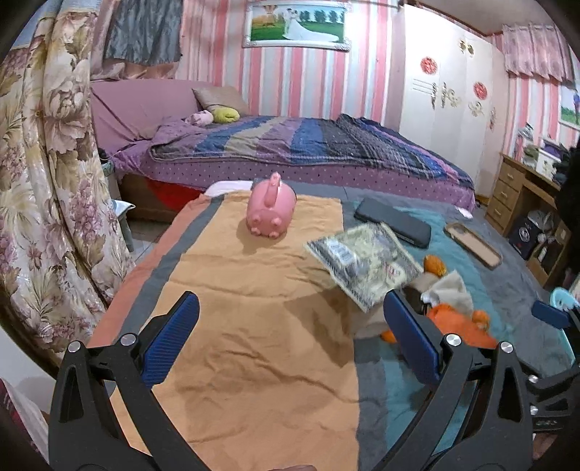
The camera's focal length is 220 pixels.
Looking through the camera, how would the pink piggy bank at [272, 200] have to move, left/right, up/down and forward/back, to end up at the brown phone case at [464, 236]?

40.2 centimetres right, 5.6 centimetres down, 5.9 centimetres forward

Which direction, right or left, would a robot push the pink piggy bank to get it to the black wallet?

right

Is the 20 centimetres opening of the gripper wide enough for the pink piggy bank?

yes

